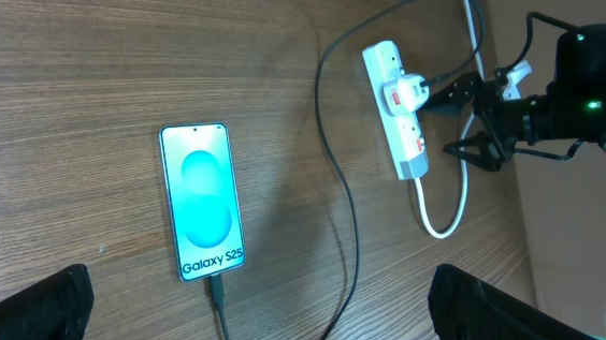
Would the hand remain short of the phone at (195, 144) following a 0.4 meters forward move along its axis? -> no
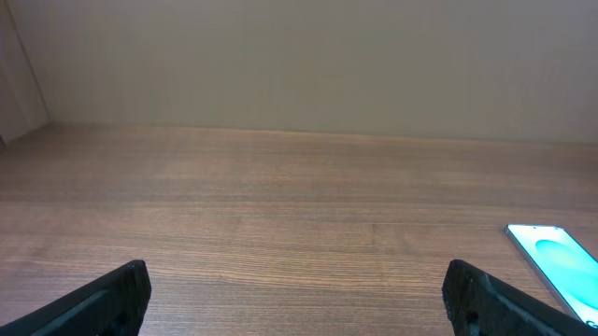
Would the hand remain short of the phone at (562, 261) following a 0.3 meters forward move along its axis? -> no
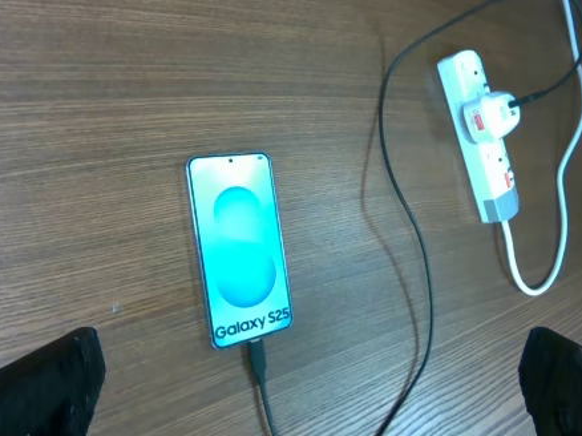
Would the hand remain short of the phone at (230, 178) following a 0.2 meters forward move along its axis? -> yes
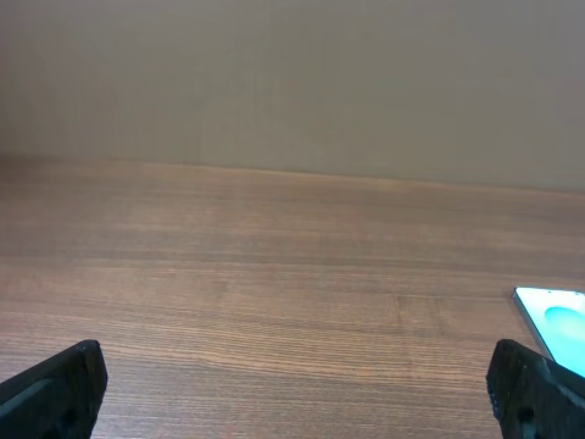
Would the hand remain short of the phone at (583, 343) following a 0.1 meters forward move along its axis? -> yes
